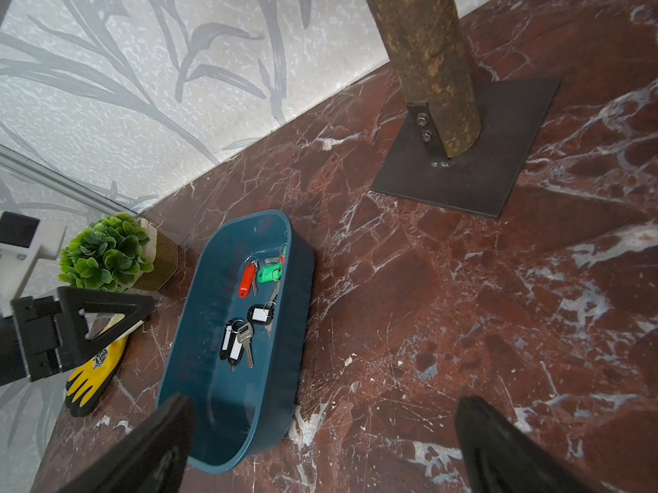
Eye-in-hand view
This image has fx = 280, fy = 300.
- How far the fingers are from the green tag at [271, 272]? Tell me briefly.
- 0.297 m, roughly.
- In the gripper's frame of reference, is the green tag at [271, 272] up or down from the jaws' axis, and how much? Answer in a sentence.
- It's 0.111 m down.
